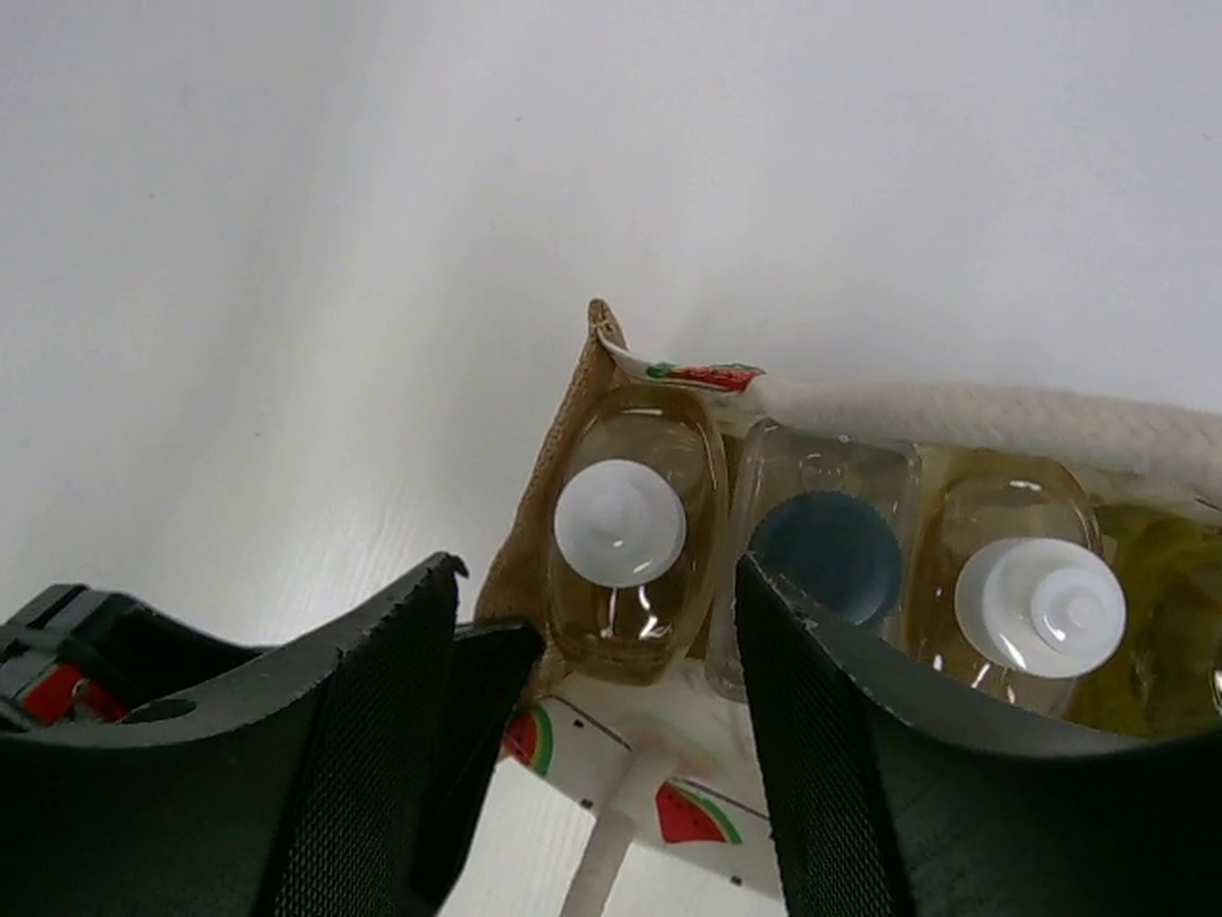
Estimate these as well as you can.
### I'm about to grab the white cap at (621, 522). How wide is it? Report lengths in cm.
3.2

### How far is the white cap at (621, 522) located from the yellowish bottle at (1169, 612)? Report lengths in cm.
13.5

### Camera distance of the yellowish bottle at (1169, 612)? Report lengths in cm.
18.0

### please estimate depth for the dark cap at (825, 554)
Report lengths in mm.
174

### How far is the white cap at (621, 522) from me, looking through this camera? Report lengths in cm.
17.6

